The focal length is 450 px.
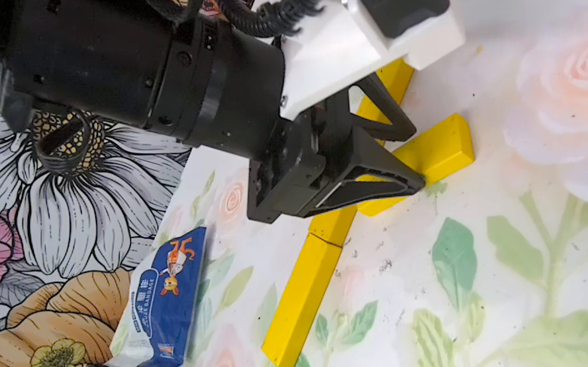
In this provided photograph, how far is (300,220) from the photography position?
393 mm

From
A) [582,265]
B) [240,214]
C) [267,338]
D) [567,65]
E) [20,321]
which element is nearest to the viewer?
[582,265]

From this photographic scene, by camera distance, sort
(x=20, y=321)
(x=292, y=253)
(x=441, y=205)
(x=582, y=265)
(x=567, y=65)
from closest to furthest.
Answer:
(x=582, y=265) → (x=567, y=65) → (x=441, y=205) → (x=292, y=253) → (x=20, y=321)

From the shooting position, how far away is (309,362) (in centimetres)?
32.3

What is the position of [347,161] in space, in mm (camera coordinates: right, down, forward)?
(31, -11, 247)

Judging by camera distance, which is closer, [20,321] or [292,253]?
[292,253]

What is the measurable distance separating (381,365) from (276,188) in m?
0.123

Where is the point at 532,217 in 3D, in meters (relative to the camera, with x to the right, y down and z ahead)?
(0.127, 0.017, 0.216)

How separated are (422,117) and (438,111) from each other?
0.53 inches

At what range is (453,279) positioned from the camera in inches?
9.63

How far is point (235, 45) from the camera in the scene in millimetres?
233

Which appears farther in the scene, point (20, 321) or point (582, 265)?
point (20, 321)

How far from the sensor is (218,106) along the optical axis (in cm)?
23.3

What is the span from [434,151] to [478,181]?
3.6cm

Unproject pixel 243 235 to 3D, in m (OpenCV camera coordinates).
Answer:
(-0.045, 0.050, 0.468)

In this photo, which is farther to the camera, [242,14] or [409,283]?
[409,283]

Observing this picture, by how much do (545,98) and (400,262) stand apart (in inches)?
5.14

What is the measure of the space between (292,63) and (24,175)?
542mm

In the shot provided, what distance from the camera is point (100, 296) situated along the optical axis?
0.720 metres

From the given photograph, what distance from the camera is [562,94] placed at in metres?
0.225

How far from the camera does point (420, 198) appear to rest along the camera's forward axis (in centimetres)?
28.6

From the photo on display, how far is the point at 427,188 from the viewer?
28.5 cm

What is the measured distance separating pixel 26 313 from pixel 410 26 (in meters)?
0.660
